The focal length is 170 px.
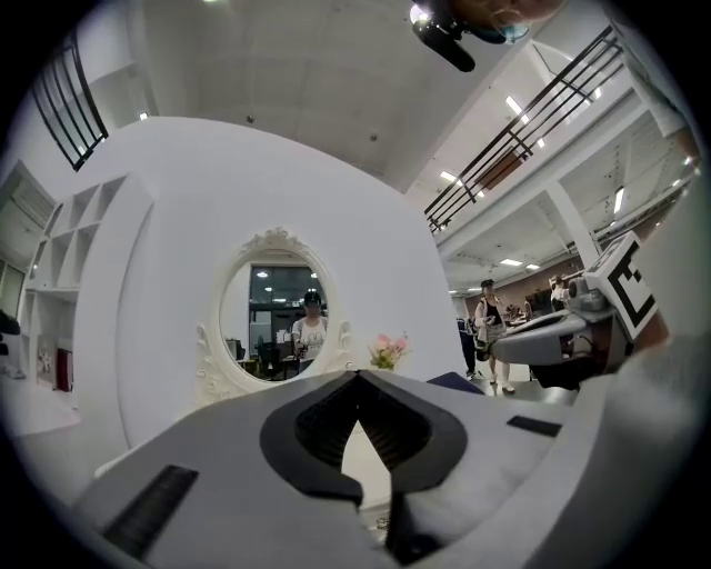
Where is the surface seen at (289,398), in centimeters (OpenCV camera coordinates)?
(-3.2, 5.4, 6.8)

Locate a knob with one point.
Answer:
(381, 523)

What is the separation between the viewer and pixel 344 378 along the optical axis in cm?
9.6

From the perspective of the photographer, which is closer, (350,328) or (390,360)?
(390,360)

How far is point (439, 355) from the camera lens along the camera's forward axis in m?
0.85

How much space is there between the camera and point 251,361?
56.7 centimetres

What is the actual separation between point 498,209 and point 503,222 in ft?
0.96

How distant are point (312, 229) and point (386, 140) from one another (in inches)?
181.64

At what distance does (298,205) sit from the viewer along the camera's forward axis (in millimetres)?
856

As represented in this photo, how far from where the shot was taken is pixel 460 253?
3.54m

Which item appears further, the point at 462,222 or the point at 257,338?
the point at 462,222

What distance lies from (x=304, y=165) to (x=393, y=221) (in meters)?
0.74

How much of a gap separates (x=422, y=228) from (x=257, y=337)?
125.5cm

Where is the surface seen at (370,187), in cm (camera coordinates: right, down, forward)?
(10.5, -72.9, 114.9)

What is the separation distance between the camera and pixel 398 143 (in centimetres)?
374.8

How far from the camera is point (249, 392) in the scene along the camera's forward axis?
485mm

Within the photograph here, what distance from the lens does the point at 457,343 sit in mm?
924
